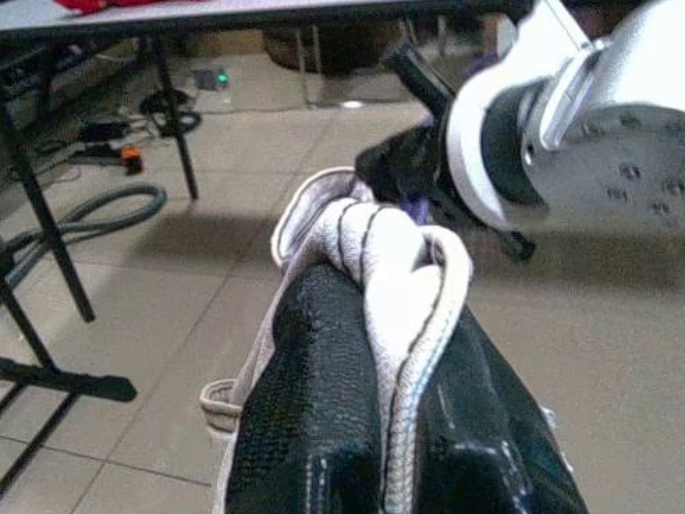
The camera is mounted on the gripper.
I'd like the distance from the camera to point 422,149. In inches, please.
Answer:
9.6 in.
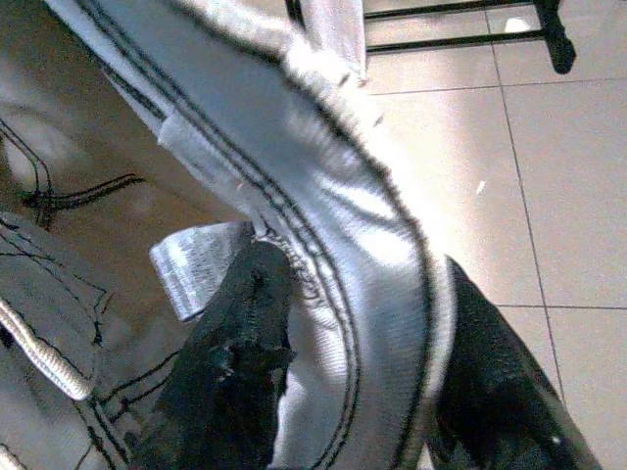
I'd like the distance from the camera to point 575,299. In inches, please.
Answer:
27.3 in.
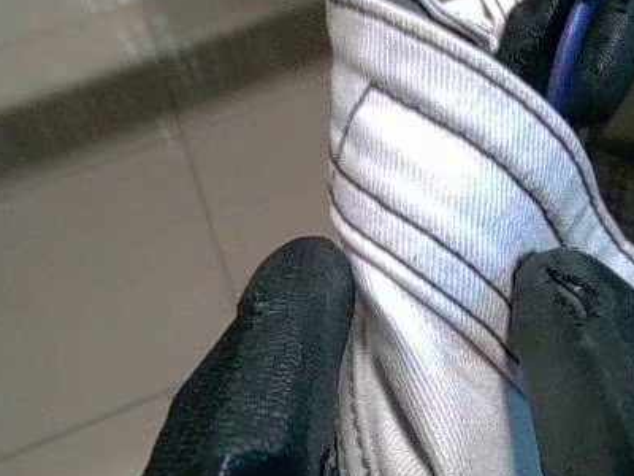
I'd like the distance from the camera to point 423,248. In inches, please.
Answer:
4.1 in.
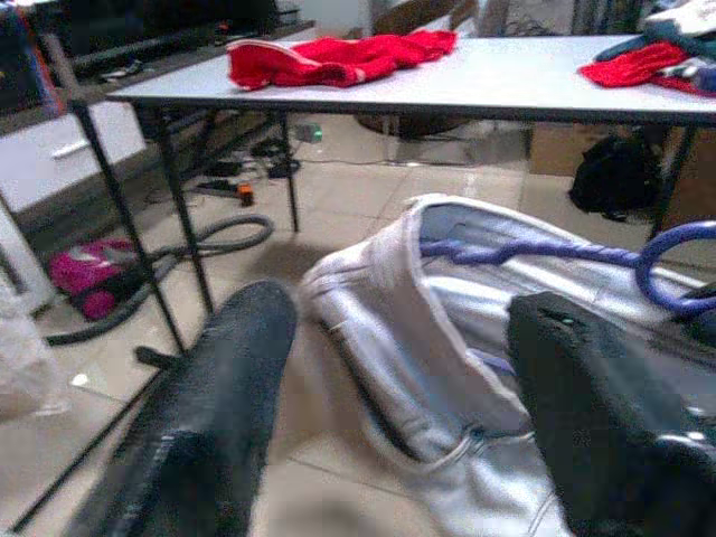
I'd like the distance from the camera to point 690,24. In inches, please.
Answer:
29.2 in.
